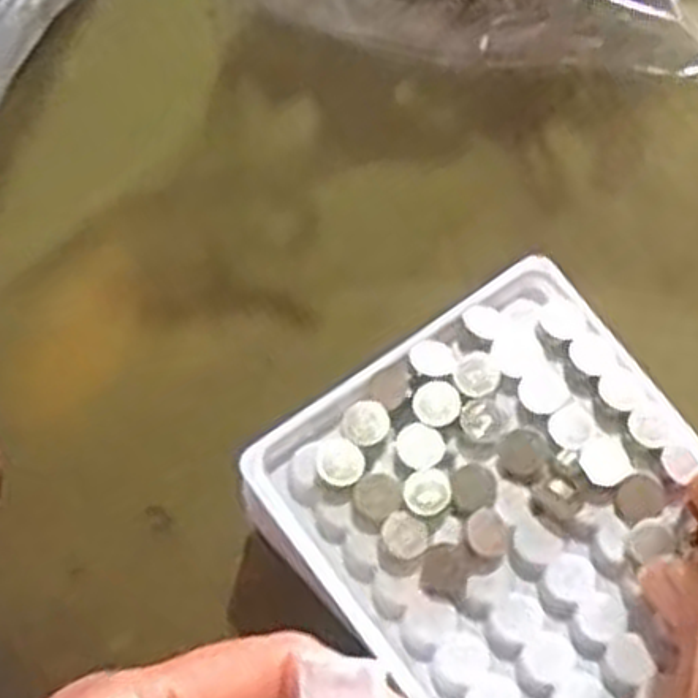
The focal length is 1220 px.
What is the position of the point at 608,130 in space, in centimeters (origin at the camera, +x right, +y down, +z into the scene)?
(7.8, -6.5, 36.7)

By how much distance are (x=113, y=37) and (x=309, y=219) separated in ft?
0.291

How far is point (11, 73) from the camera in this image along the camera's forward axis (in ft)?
1.237

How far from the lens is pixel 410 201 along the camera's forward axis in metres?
0.357

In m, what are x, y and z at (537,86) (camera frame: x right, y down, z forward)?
(0.057, -0.079, 0.370)

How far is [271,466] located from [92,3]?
0.175 m

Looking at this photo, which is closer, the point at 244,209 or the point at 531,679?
the point at 531,679

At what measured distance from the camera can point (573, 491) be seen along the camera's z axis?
0.284 metres

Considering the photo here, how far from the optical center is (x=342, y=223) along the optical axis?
0.356 meters

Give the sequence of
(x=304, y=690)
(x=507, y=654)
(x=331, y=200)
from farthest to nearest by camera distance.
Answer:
1. (x=331, y=200)
2. (x=507, y=654)
3. (x=304, y=690)

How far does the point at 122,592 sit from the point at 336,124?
15.1cm

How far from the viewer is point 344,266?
348 millimetres

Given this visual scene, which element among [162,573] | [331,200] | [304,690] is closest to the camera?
[304,690]

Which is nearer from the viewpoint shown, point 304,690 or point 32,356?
point 304,690

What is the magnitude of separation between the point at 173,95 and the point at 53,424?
108 mm

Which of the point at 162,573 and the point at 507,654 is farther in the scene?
the point at 162,573

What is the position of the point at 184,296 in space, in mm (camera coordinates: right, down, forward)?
(-47, -15, 355)

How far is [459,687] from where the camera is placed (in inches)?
10.75

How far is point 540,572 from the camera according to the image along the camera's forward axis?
283 millimetres

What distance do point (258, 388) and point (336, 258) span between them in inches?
1.75

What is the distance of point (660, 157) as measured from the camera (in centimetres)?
36.3

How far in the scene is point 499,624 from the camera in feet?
0.915

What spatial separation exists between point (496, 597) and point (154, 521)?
0.327 ft
